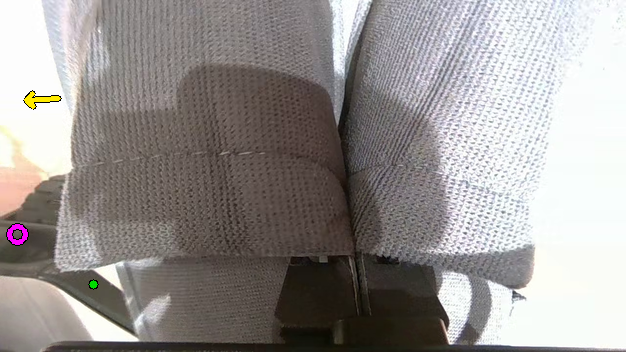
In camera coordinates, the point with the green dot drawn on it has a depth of 10 in.
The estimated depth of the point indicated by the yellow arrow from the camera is 17 in.
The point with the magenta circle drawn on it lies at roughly 11 in from the camera.
